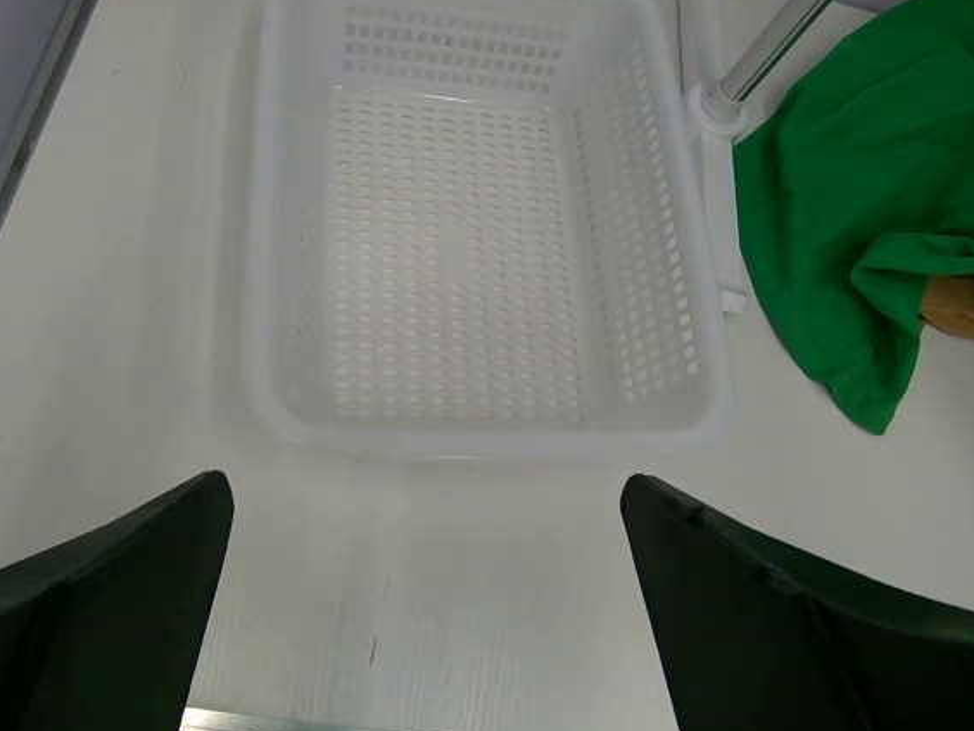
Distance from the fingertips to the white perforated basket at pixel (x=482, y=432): twenty centimetres.
